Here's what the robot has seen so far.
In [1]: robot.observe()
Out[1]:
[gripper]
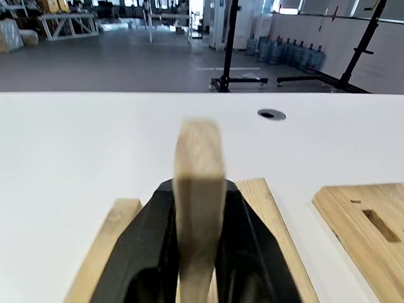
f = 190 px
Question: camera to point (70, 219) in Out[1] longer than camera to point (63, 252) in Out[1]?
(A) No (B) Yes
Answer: B

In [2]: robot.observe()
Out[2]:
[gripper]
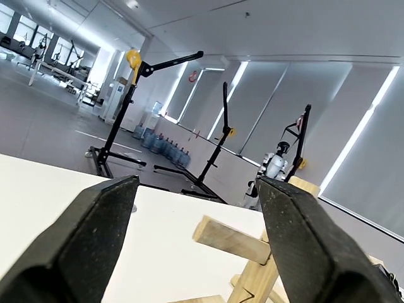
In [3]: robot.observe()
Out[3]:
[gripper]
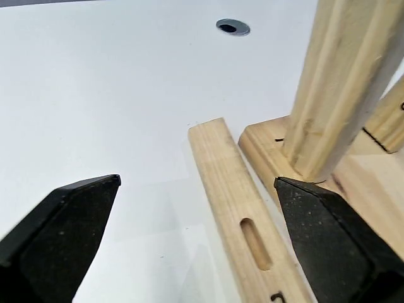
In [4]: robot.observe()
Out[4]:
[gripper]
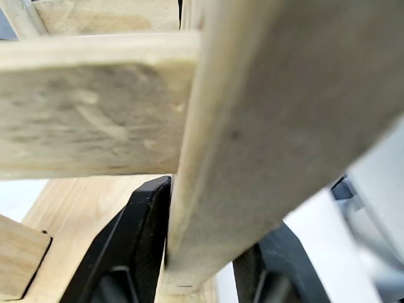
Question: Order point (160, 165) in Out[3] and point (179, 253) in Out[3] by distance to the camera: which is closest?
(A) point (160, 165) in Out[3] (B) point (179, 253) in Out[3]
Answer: B

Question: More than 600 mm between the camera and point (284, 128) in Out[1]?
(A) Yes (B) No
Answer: B

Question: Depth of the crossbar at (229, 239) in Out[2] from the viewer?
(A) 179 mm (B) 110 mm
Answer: A

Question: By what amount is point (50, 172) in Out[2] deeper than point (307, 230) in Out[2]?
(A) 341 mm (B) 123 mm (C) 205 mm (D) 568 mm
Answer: A

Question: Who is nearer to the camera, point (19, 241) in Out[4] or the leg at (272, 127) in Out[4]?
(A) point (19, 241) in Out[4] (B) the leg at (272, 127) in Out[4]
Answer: B

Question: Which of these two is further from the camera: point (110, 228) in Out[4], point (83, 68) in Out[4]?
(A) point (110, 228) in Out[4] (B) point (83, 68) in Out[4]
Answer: A

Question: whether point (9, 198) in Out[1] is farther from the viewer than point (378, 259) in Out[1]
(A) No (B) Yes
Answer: B

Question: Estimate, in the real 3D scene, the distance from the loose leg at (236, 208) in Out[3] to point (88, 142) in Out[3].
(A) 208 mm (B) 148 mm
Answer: B

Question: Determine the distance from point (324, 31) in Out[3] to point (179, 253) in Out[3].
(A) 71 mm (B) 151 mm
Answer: B

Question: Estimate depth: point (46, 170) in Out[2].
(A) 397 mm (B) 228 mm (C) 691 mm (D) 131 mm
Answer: A

